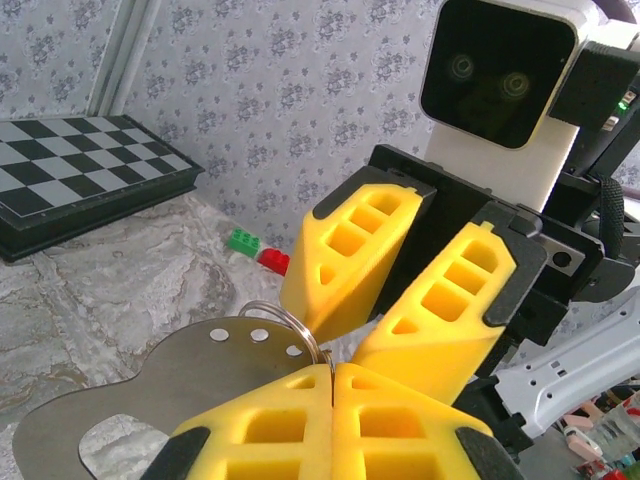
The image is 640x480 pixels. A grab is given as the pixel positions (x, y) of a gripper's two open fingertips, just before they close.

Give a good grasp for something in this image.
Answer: [[218, 241], [262, 245]]

